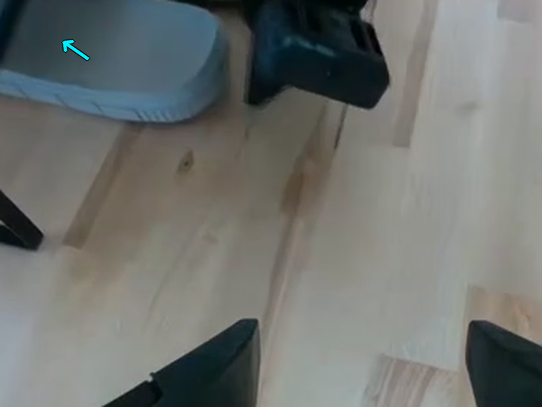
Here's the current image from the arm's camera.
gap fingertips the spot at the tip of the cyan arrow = 290 millimeters
